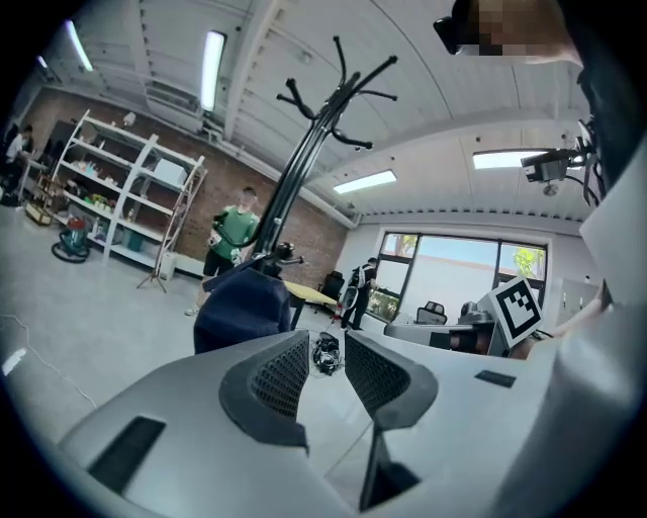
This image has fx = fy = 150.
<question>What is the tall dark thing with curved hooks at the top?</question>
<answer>It is a coat rack.</answer>
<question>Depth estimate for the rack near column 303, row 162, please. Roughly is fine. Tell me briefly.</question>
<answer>I'd estimate 1 ft.</answer>
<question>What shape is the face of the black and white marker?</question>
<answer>The marker's face is square.</answer>
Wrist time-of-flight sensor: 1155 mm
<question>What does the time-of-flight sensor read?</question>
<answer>The time-of-flight sensor reads 1155 mm.</answer>
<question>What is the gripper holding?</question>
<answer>The gripper doesn't appear to be holding anything.</answer>
